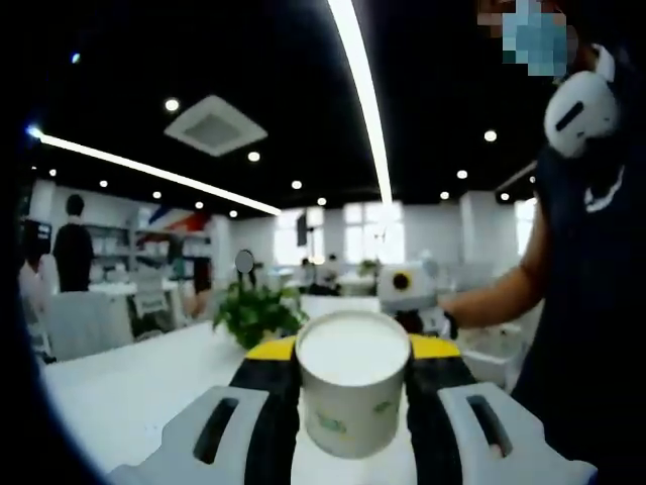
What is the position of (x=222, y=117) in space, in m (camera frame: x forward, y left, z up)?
(1.566, 1.195, 1.275)

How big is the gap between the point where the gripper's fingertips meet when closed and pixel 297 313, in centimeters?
71.1

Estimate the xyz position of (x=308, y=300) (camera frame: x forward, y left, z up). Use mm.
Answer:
(1888, 328, -470)

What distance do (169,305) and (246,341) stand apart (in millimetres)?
2565

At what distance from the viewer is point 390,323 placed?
10.0cm

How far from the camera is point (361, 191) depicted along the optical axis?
5418 mm

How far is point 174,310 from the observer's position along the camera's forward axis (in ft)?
7.084

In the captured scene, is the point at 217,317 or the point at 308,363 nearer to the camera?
the point at 308,363

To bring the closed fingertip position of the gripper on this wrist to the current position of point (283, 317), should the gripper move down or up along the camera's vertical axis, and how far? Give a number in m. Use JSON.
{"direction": "down", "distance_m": 0.206}

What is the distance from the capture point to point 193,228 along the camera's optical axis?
4.911 m

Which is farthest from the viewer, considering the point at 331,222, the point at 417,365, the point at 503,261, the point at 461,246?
the point at 331,222

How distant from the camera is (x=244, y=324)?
0.663 m

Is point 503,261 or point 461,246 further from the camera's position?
point 461,246

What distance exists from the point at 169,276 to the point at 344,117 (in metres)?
5.114

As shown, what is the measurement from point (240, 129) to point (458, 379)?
250.4cm

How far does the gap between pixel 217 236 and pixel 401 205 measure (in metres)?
5.493

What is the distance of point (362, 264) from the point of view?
14.481 ft

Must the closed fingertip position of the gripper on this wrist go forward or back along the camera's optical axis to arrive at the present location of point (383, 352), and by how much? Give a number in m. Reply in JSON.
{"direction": "back", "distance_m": 0.039}

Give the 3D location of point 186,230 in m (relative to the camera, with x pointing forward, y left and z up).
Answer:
(4.662, 4.293, 0.474)

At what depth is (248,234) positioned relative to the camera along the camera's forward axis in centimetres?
655.9

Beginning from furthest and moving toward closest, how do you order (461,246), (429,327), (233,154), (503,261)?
1. (461,246)
2. (503,261)
3. (233,154)
4. (429,327)

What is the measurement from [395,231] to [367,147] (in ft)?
9.243

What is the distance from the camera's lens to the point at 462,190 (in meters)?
4.732

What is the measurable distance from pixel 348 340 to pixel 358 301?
1.747 m

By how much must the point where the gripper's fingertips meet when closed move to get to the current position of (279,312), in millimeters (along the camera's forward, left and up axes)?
(606, 235, -182)

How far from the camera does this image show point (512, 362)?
0.767 meters

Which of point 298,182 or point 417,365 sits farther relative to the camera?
point 298,182
